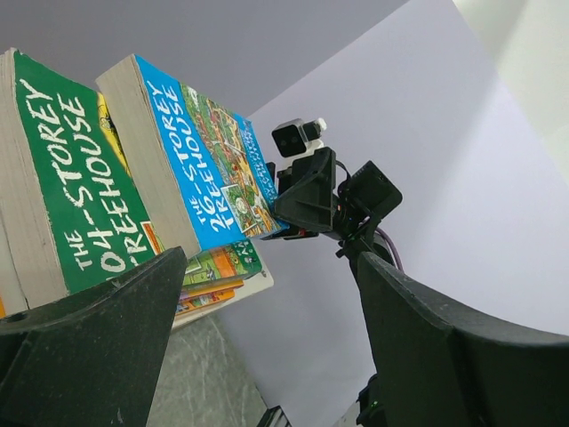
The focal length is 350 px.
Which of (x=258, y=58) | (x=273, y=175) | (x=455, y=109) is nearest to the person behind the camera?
(x=273, y=175)

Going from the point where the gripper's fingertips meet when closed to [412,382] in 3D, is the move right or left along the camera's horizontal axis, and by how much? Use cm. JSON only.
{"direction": "right", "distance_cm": 3.8}

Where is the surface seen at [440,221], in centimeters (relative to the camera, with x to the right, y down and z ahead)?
(37.0, 1.3, 81.5)

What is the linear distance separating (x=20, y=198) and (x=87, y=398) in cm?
11.9

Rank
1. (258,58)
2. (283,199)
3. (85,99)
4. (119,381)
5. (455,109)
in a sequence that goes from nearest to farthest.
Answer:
1. (119,381)
2. (85,99)
3. (283,199)
4. (258,58)
5. (455,109)

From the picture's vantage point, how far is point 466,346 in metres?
0.061

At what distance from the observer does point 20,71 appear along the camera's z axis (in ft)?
0.556

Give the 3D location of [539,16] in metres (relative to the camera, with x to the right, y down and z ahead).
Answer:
(0.568, -0.442, 0.765)

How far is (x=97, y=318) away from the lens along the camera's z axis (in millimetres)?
81

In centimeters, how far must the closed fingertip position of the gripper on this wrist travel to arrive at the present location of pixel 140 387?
6.8

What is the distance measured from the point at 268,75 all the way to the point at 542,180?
652mm

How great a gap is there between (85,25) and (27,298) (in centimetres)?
46.7

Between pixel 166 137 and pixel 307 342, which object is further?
pixel 307 342

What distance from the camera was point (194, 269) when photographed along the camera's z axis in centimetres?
22.9

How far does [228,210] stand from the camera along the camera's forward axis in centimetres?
26.3

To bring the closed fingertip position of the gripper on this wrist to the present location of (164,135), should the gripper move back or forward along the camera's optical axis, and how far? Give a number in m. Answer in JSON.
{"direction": "forward", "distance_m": 0.067}

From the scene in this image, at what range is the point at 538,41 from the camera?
2.523ft

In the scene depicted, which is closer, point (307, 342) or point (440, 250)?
point (440, 250)

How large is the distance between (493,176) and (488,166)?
25 millimetres

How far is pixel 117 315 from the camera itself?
0.299 ft

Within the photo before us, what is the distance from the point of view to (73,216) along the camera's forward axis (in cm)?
16.3

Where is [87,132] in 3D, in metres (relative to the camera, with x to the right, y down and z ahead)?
(-0.112, -0.048, 0.197)

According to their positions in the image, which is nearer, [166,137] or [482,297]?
[166,137]

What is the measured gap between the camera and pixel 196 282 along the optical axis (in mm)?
226

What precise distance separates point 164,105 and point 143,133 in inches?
1.16

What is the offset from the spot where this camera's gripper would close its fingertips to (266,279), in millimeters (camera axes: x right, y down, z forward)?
(-16, 66, 306)

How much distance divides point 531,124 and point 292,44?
0.558 meters
